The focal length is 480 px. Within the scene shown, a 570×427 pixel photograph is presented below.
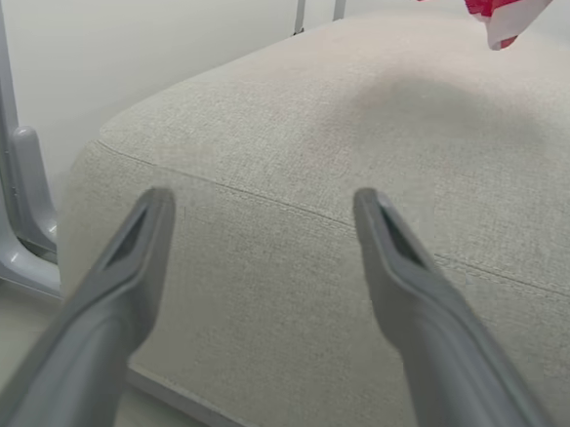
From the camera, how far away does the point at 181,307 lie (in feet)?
1.33

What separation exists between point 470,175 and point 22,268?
0.59 meters

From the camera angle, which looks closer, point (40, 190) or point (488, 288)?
point (488, 288)

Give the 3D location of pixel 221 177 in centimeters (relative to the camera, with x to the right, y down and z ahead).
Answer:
(-5.1, -2.8, 37.7)

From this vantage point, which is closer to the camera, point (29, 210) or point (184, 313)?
point (184, 313)

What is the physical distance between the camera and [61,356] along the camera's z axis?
0.226ft

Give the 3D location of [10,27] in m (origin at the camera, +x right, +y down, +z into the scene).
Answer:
(-0.349, -0.235, 0.574)

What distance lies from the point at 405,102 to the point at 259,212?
0.20 meters

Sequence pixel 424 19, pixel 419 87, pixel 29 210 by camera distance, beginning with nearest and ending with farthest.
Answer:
pixel 419 87 → pixel 29 210 → pixel 424 19

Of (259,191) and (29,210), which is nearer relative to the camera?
(259,191)

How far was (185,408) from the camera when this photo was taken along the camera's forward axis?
20.00 inches

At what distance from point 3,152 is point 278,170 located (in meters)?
0.46

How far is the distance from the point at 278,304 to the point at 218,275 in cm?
5.3

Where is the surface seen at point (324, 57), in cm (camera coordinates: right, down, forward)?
(5.1, -20.3, 60.3)

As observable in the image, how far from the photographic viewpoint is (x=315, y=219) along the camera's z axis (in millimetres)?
345

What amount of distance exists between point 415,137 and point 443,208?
0.294 feet

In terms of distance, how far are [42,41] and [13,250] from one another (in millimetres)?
295

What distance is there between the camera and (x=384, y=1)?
1355 millimetres

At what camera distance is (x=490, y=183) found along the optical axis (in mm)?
357

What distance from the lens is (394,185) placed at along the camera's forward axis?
354 mm

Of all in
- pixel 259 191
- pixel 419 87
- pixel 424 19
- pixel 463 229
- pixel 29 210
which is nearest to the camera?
pixel 463 229

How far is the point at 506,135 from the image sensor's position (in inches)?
16.54

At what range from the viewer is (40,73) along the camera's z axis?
2.101ft
